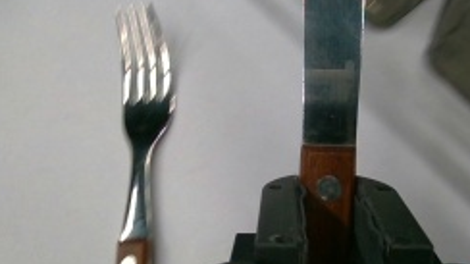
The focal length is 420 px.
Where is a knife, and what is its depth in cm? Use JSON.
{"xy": [338, 97], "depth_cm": 8.7}
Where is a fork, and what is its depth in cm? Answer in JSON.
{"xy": [149, 95], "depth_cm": 19.3}
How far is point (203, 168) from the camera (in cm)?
17.9
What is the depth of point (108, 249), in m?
0.172
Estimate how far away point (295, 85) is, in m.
0.187
